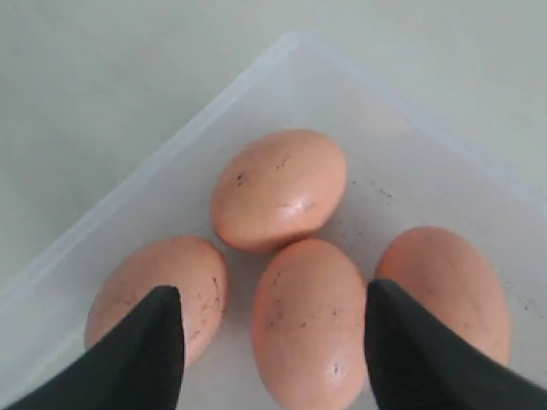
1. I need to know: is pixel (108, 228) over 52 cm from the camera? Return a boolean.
False
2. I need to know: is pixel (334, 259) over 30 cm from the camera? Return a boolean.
False
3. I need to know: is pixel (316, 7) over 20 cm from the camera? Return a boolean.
True
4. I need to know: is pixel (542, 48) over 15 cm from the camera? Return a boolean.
True
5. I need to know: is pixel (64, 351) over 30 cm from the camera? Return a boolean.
False
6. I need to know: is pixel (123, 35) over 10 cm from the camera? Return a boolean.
True
